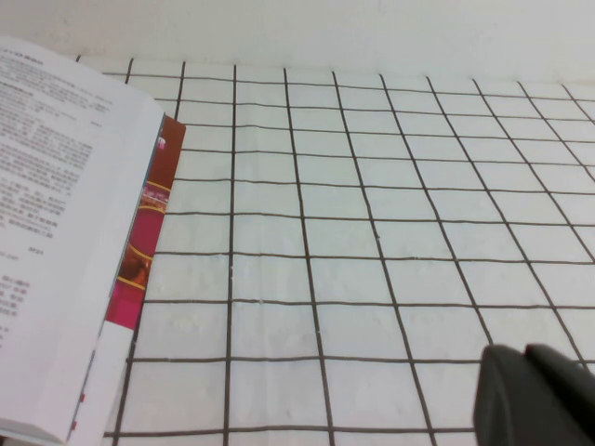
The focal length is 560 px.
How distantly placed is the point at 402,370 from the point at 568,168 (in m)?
0.290

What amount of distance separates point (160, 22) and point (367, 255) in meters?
0.321

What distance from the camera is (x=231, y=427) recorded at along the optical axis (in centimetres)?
26.5

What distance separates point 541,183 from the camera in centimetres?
46.7

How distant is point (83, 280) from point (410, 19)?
40.5 cm

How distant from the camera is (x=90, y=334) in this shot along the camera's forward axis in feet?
0.927

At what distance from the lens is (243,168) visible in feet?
1.419

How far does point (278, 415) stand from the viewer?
0.272m

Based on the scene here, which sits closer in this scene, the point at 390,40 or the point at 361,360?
the point at 361,360

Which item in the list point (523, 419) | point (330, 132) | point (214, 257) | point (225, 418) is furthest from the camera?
point (330, 132)

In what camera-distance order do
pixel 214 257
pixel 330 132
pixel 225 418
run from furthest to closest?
pixel 330 132 > pixel 214 257 > pixel 225 418

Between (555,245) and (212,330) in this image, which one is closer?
(212,330)

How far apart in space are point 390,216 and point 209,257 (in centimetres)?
13.8

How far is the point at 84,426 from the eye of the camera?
0.805 feet

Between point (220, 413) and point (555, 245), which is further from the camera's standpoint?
point (555, 245)

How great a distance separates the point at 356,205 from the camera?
16.25 inches

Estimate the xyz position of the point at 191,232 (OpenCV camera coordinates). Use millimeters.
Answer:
(-67, -2, 362)

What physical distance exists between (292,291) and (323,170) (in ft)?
0.452

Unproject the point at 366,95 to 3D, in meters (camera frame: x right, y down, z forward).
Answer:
(0.070, -0.137, 0.554)

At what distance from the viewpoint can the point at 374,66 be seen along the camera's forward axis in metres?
0.580

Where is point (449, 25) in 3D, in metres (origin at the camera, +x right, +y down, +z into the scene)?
(0.150, -0.206, 0.557)

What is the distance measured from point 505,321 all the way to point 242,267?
16.3 centimetres

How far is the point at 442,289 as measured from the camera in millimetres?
356
